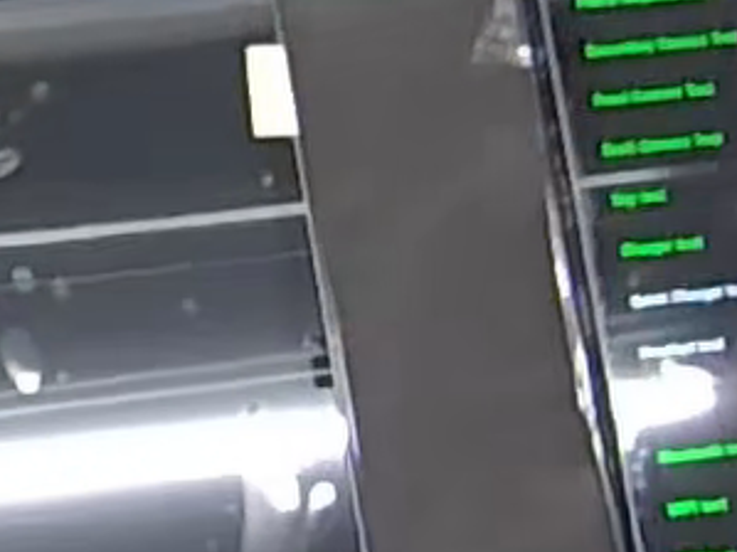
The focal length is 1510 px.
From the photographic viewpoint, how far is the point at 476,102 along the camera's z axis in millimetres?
415

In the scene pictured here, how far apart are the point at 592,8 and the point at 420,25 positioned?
0.145 feet

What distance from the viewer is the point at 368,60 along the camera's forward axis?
1.338 feet

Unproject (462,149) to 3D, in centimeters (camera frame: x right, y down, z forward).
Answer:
(2.3, -3.3, 41.3)

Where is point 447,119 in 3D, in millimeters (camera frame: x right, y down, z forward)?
(19, -41, 414)

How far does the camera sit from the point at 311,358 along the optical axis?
378mm

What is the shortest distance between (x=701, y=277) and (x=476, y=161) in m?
0.064

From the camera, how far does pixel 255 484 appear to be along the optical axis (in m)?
0.366

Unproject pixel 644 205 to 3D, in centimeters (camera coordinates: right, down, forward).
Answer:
(6.8, -1.7, 41.0)

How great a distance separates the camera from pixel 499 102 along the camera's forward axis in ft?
1.365

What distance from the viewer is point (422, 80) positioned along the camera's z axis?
413mm

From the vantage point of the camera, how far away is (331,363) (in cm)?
37.9

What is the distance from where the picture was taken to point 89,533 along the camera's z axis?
351mm

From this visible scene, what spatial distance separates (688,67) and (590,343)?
0.256 ft

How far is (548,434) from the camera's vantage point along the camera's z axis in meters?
0.402
